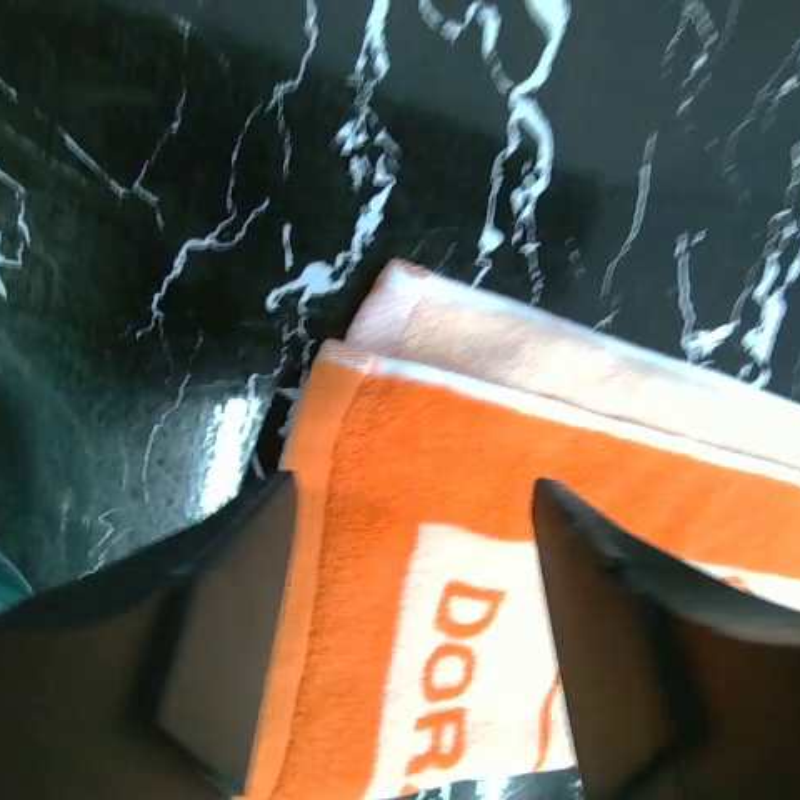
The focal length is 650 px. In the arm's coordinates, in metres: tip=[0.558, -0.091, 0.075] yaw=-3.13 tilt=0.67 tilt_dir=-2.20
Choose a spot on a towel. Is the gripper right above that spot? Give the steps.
Towel: pixel (412, 682)
Where the gripper would land: (344, 422)
Gap right in the picture ≈ 0.021 m
Gap up in the picture ≈ -0.099 m
Picture right, in the arm's axes = (cos(yaw), sin(yaw)) = (cos(-3.13), sin(-3.13)) = (-1.000, -0.012)
Picture up, in the arm's axes = (-sin(yaw), cos(yaw)) = (0.012, -1.000)
Move = gap right · picture right + gap up · picture up = 0.021 · (-1.000, -0.012) + (-0.099) · (0.012, -1.000) = (-0.022, 0.099) m
Target = tip + move = (0.558, -0.091) + (-0.022, 0.099) = (0.536, 0.008) m
Distance to move = √((-0.022)² + 0.099²) = 0.101 m
Lined up (within 0.02 m)? 0.101 ≥ 0.02, so no
